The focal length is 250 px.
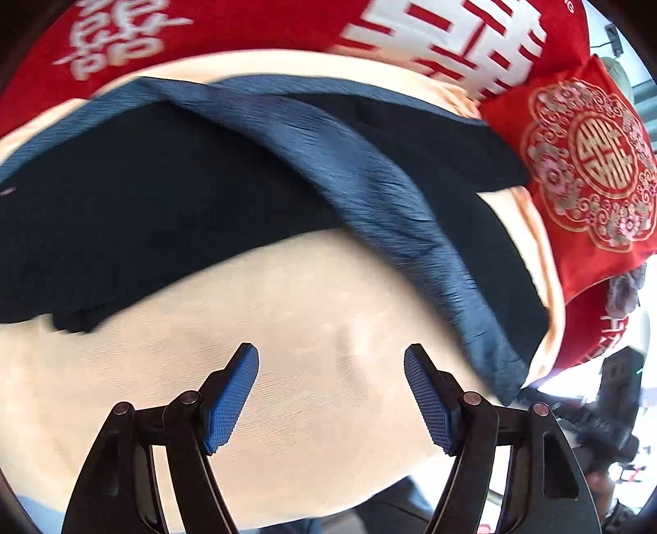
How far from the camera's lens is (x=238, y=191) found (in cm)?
15.4

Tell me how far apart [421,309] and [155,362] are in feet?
0.631

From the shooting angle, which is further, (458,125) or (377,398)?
(458,125)

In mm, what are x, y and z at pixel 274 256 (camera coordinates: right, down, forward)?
(-36, -16, 159)

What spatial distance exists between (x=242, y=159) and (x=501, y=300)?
0.252 metres

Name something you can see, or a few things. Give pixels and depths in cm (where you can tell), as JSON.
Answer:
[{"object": "cream cloth", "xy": [308, 308], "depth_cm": 16.0}, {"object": "red embroidered cushion", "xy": [591, 164]}, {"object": "red blanket", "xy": [246, 24]}, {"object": "blue-grey waistband", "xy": [361, 176], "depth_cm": 16.0}]

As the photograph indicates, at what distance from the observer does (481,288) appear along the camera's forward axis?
0.190m

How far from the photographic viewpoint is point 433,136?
0.791 feet

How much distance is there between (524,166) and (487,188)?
0.144 meters

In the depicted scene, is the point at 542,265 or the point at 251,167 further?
the point at 542,265

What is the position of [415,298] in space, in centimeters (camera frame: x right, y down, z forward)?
(6.6, 1.4, 18.7)

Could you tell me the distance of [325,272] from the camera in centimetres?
16.8

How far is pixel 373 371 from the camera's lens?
6.51 inches

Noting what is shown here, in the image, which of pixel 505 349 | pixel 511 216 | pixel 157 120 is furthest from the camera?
pixel 511 216

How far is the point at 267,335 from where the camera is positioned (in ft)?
0.488

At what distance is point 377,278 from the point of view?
17.9 cm

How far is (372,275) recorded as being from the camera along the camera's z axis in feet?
0.586

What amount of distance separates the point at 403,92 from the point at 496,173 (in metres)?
0.167
